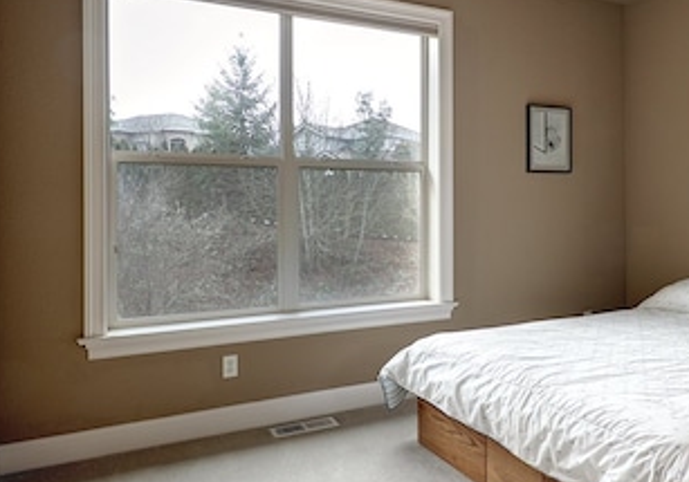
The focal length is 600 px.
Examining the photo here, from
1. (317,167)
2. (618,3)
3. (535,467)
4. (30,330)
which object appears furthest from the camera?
(618,3)

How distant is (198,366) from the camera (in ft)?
10.6

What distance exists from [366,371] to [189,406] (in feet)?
3.20

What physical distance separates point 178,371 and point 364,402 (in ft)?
3.45

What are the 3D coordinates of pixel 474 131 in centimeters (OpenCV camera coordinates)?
(85, -71, 375)

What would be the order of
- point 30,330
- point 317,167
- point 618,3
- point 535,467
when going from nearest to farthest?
point 535,467
point 30,330
point 317,167
point 618,3

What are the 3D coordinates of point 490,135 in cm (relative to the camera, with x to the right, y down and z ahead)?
(97, -69, 379)

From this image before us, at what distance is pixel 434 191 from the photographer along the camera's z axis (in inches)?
147

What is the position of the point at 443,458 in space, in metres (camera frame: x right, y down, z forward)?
(0.47, 1.00, 2.76)

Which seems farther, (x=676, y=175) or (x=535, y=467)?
(x=676, y=175)

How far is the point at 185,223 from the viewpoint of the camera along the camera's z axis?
3.27 metres

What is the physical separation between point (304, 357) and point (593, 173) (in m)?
2.42

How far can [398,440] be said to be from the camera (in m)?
3.03

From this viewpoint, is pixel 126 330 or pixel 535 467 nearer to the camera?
pixel 535 467

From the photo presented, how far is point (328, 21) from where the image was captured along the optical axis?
11.4ft

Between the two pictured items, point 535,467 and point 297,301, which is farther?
point 297,301

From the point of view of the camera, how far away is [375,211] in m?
3.68

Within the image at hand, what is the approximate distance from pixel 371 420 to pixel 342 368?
346 mm

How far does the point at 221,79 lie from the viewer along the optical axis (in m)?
3.32

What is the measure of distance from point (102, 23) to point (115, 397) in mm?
1772

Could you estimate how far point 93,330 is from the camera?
3024mm

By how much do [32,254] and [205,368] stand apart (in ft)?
3.13

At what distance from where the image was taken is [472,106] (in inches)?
147
